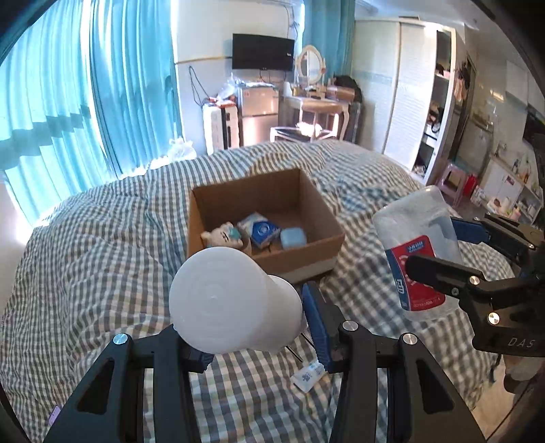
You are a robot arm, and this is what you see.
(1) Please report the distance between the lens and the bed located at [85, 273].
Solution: ~27cm
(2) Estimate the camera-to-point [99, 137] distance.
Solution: ~148cm
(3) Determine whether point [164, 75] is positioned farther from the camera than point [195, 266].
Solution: Yep
